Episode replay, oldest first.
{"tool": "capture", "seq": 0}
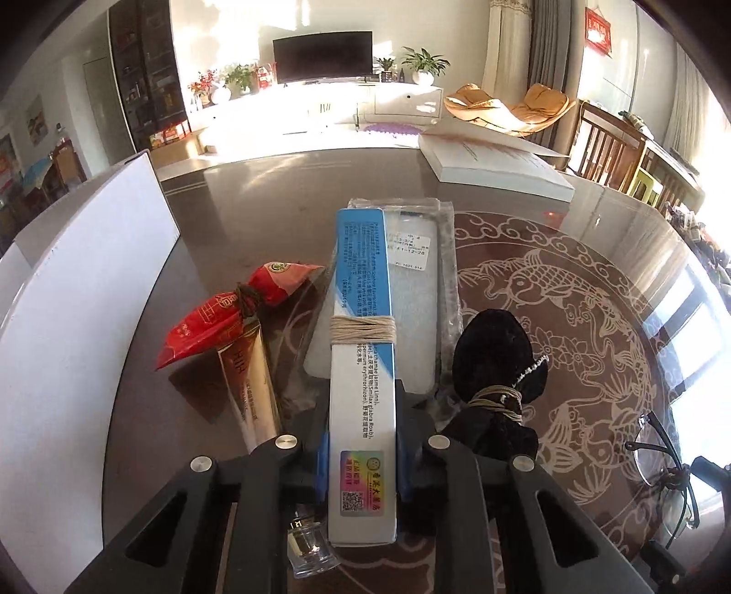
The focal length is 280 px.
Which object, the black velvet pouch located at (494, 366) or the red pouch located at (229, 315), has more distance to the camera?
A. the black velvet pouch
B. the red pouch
B
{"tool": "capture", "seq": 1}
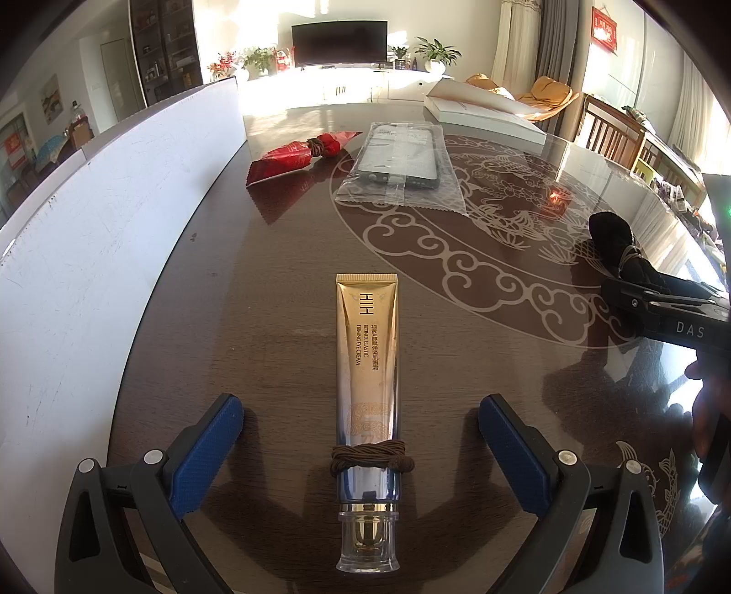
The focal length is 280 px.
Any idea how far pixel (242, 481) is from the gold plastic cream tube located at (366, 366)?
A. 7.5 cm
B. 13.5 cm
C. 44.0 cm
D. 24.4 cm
A
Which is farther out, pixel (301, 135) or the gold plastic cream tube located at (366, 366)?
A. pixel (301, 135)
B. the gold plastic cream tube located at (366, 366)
A
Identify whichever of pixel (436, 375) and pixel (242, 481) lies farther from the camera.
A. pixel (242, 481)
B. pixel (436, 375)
B
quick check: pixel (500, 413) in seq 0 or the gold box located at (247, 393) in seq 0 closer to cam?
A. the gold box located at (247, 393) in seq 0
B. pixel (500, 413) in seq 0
B
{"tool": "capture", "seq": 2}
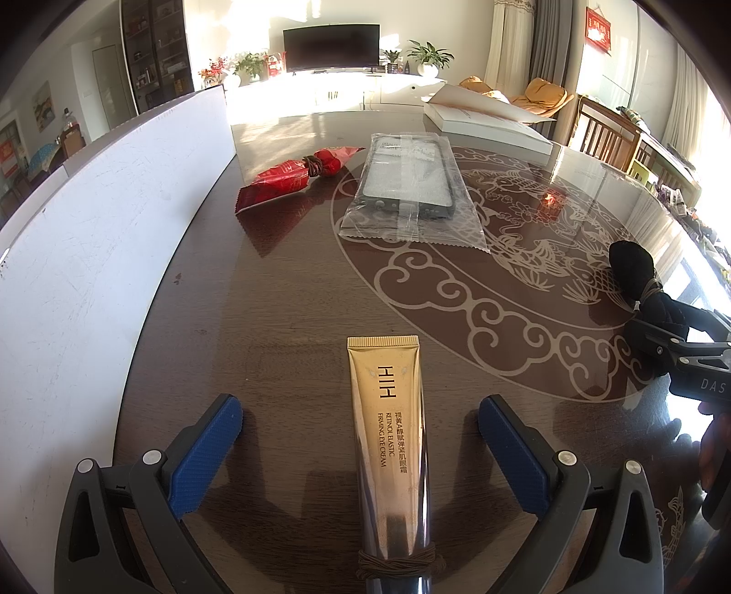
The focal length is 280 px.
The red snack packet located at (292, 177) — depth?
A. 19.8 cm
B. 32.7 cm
A
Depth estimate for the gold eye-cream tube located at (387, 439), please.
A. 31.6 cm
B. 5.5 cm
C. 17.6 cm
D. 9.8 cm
D
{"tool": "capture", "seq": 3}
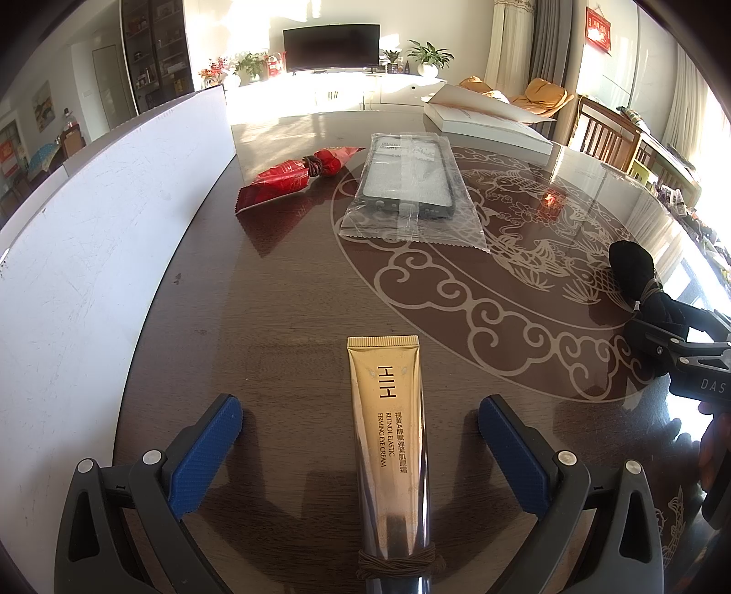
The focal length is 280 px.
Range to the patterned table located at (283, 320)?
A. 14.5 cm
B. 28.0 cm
A
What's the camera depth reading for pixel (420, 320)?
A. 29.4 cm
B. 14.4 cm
B
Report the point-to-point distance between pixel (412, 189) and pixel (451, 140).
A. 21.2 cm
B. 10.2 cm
A
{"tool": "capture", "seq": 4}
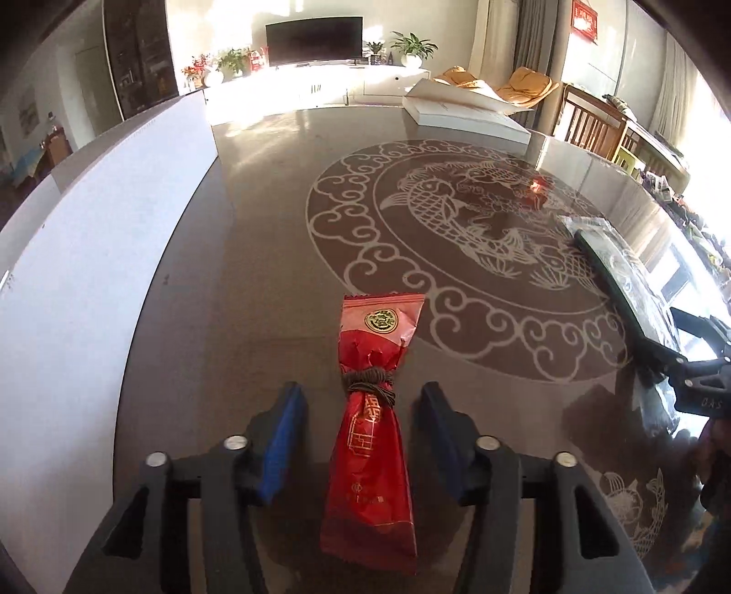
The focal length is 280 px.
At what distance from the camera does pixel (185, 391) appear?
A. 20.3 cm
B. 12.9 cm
B
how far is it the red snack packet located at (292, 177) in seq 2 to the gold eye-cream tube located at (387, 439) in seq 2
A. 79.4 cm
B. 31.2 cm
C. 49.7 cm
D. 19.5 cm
D
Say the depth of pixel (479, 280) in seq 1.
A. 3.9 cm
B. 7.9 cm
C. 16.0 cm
C
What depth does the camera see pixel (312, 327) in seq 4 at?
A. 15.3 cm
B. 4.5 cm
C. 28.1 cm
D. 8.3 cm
A
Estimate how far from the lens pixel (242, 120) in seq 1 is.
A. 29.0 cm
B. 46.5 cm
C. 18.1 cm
A
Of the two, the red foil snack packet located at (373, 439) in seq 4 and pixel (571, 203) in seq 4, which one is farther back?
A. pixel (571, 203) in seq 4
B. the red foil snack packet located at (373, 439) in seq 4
A
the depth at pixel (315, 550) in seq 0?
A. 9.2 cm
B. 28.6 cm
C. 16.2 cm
A
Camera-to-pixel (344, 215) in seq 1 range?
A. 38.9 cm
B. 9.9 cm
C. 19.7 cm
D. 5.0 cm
C
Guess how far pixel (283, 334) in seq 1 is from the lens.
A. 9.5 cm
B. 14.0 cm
B
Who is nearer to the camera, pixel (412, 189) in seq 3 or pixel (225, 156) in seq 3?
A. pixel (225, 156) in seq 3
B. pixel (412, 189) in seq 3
B
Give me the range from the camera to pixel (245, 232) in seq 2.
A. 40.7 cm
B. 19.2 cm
B
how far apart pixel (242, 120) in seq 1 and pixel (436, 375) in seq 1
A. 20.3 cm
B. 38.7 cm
B
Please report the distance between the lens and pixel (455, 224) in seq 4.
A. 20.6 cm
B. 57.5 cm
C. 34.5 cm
A
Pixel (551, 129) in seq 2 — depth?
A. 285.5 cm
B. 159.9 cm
B
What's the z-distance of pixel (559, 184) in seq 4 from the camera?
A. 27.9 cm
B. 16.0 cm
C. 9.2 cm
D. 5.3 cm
A
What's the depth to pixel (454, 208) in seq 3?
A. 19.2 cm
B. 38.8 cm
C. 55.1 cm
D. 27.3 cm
A
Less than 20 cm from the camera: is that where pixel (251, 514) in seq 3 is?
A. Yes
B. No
A
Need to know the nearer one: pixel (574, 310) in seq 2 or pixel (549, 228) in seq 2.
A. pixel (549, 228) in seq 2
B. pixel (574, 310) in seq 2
B
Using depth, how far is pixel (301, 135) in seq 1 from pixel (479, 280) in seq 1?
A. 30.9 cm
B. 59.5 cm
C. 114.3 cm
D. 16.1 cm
A
